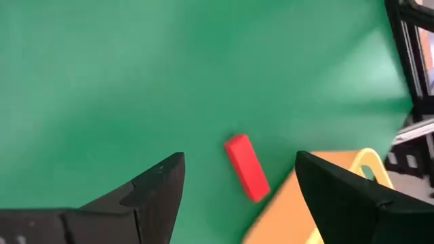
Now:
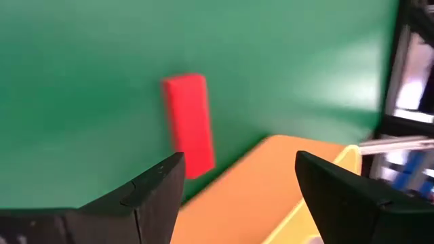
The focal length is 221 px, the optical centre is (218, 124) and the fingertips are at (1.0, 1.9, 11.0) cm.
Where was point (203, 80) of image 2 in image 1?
[247, 137]
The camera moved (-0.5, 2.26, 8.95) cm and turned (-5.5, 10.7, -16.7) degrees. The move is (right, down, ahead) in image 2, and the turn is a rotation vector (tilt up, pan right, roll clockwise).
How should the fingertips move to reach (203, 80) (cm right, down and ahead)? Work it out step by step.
In image 1: (247, 137)
Lens distortion: small
Without the rotation = (247, 137) rotated by (5.5, -10.7, 16.7) degrees = (204, 118)
Parallax in y = 118 - 80 = 38 px
Pixels from centre = 118 - 124 = -6 px
Depth = (focal length * move down - pixels from centre * move ahead) / parallax = (221 * 2.26 - (-6) * 8.95) / 38 = (499.46 - (-53.7)) / 38 = 553.16 / 38 = 14.6 cm
Right of the camera = (x - centre x) * depth / focal length = (203 - 218) * 14.6 / 221 = -1.0 cm
Down from the camera = (y - centre y) * depth / focal length = (80 - 124) * 14.6 / 221 = -2.9 cm
From the fingertips = (right, down, depth) - fingertips = (-1.0, -2.9, 14.6) - (1.0, 1.9, 11.0) = (-2.0, -4.8, 3.6) cm
Would closing now pinch that exact spot? no
